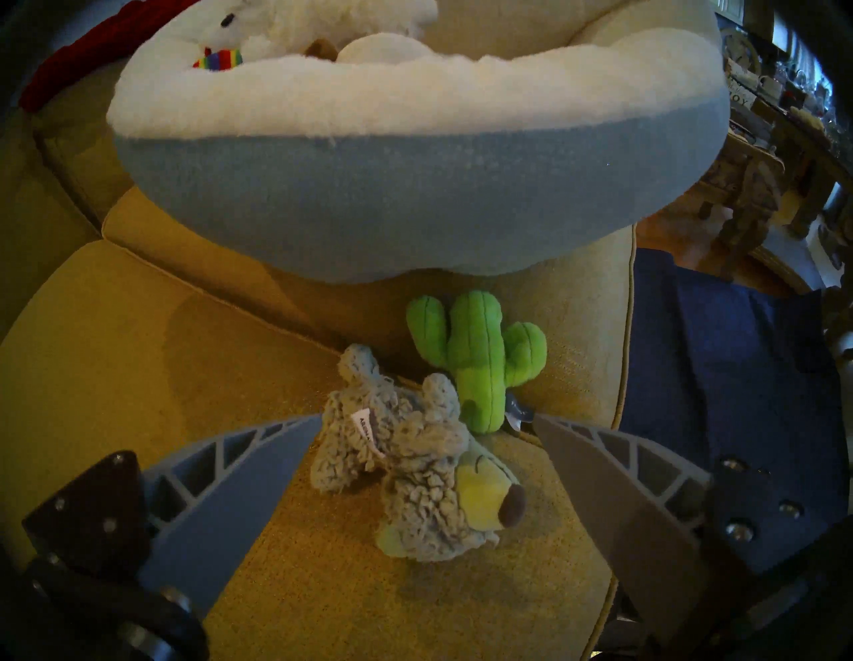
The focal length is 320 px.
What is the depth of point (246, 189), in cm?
11.8
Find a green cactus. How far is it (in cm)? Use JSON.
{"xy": [487, 361], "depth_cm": 21.4}
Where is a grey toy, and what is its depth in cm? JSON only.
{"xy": [448, 492], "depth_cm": 13.3}
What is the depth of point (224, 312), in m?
0.282
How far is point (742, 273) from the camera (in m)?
1.263
